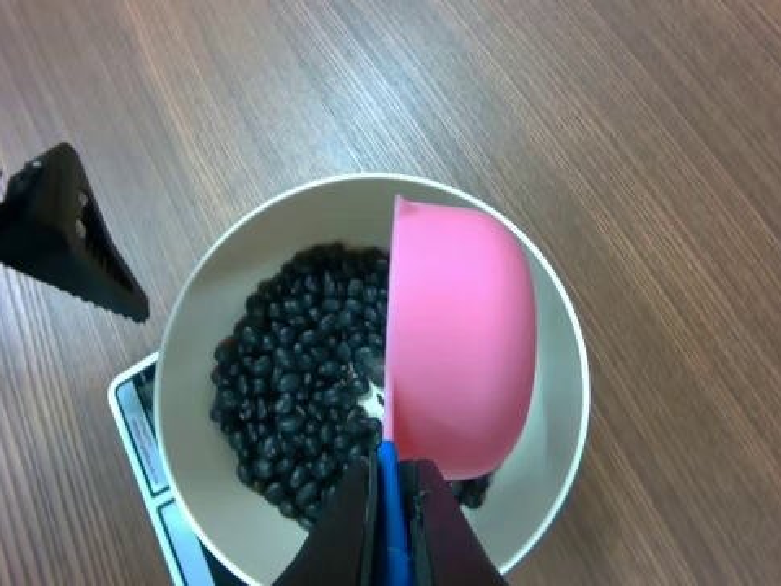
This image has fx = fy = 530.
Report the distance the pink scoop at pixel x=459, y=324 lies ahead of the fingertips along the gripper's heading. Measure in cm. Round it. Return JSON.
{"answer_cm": 4}
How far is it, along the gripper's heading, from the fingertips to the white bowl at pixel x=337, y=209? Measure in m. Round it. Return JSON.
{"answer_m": 0.16}
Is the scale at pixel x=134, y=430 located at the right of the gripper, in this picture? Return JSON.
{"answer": false}
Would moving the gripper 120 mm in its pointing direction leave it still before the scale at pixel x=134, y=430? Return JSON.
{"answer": true}
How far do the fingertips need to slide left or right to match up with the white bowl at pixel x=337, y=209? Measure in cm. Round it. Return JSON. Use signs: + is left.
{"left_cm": 3}
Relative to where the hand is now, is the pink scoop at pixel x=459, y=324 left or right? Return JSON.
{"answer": "right"}
